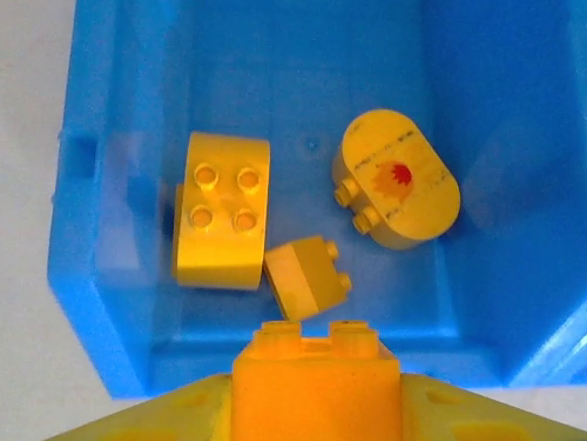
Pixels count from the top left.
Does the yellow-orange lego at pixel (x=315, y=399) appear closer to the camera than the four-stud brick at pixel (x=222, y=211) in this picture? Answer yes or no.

Yes

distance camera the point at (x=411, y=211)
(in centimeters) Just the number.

20

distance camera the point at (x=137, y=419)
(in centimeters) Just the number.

7

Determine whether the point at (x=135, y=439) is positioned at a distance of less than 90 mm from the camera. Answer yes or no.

Yes

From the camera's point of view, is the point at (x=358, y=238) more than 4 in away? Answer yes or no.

Yes

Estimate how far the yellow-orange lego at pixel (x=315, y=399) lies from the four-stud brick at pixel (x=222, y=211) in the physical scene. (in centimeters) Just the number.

10

